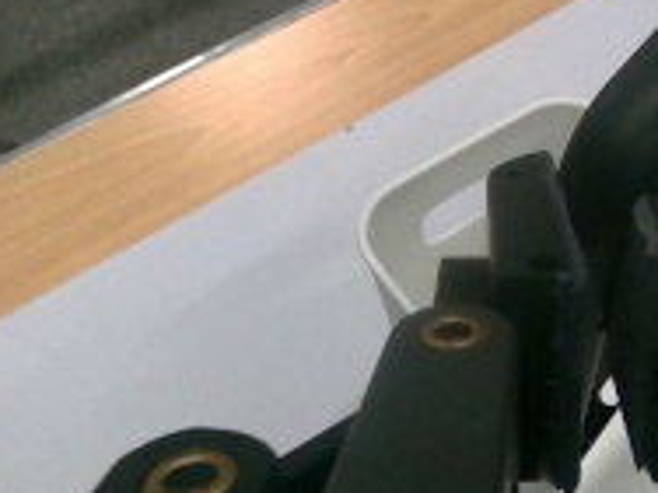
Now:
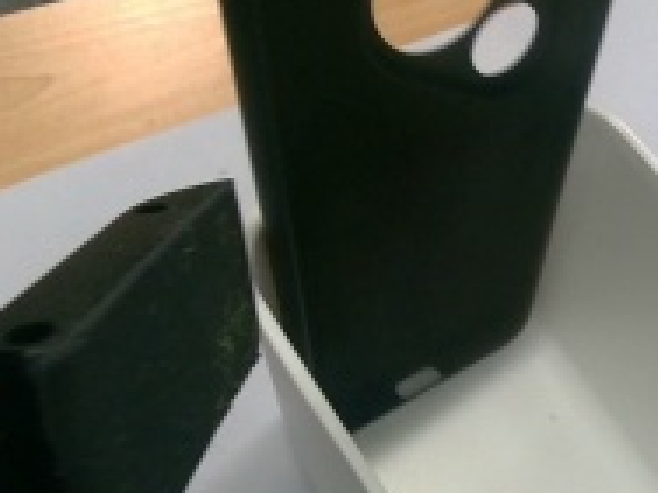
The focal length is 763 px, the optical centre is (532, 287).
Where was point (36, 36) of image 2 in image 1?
[185, 100]
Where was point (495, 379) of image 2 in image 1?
hidden
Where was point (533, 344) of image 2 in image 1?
hidden
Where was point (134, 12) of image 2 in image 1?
[252, 69]
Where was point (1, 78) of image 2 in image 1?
[167, 135]
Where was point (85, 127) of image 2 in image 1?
[231, 163]
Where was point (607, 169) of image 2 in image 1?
hidden
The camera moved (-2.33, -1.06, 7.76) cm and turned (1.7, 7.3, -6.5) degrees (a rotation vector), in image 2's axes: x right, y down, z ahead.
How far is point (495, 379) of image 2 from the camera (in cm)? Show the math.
In image 1: hidden, so can't triangulate
Depth by eye: about 24.4 cm
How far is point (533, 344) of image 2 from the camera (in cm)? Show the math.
In image 1: hidden, so can't triangulate
Depth by eye: about 25.1 cm
